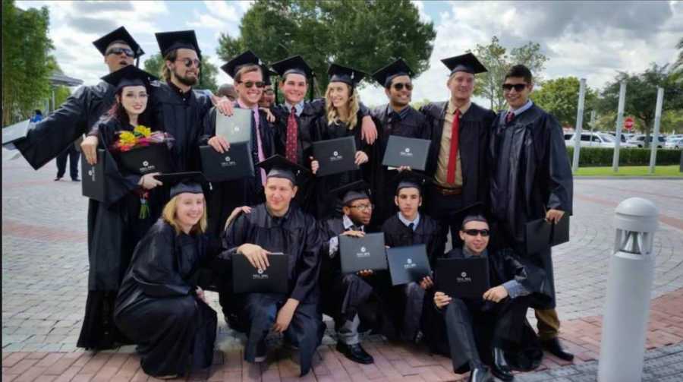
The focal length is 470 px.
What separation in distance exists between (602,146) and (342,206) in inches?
1268

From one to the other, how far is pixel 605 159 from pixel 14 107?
43.1 meters

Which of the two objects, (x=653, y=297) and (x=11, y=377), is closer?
(x=11, y=377)

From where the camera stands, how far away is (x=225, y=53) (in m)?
36.2

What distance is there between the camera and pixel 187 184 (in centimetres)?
364

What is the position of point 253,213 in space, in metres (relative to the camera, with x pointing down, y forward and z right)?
(0.19, 3.94, -0.74)

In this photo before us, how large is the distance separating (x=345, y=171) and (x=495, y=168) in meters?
1.39

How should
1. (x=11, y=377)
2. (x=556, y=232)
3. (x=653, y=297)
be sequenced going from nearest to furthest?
(x=11, y=377) < (x=556, y=232) < (x=653, y=297)

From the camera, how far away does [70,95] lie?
411 centimetres

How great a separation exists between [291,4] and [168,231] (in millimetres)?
35214

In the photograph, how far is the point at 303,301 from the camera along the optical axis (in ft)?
12.7

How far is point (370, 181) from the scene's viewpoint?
494 centimetres

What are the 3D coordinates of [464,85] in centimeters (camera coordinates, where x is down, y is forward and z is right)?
(-104, 462, 121)

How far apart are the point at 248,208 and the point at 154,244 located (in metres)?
0.86

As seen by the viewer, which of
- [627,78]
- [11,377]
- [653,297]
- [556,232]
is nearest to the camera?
[11,377]

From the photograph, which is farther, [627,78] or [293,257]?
[627,78]

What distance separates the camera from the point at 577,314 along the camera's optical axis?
5.00 m

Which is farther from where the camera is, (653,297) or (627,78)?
(627,78)

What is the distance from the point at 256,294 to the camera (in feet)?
12.5

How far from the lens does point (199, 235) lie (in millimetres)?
3725

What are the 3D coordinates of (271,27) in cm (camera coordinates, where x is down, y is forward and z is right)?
(-1187, 3416, -511)

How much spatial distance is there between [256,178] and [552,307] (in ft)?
9.54

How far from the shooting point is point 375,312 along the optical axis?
4078 millimetres
